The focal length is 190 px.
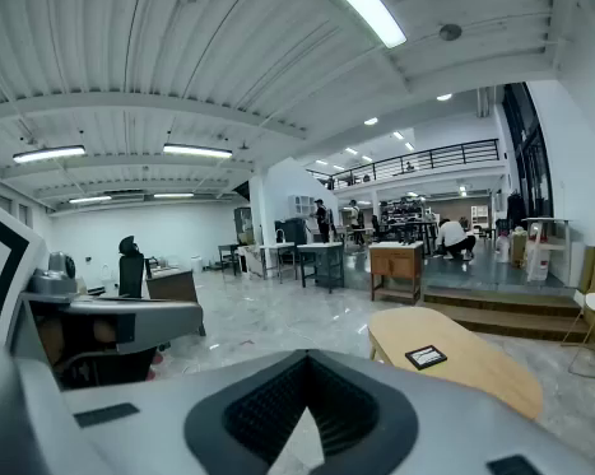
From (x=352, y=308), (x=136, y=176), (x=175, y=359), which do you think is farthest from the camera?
(x=136, y=176)

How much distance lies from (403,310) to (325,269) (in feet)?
7.368

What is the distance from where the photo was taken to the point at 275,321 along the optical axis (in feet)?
7.153

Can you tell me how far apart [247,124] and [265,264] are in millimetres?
2981

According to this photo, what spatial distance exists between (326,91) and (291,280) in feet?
11.146

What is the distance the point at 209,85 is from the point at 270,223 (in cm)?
309.8

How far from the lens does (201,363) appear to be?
142.4cm

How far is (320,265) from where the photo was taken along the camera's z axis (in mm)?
3421

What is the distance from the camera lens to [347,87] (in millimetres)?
2160

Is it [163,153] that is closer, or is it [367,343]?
[367,343]

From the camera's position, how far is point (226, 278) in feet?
15.801

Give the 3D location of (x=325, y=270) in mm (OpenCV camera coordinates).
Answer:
(499, 590, 3359)

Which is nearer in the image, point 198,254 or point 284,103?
point 284,103

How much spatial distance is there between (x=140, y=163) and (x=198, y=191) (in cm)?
233.6

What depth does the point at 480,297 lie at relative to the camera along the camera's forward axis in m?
1.497

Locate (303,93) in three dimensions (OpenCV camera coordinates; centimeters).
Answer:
(6.4, -188.8, 222.6)

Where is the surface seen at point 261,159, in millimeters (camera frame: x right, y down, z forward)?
(-837, -1818, 4346)

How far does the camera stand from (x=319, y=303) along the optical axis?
2591 millimetres

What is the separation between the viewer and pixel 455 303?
1.624 m

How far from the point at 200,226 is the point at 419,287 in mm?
5801

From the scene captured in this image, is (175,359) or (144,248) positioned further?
(144,248)

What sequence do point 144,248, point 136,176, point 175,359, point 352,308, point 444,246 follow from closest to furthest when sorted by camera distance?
point 175,359 → point 352,308 → point 444,246 → point 136,176 → point 144,248

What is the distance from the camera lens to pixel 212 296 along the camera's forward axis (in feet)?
11.258
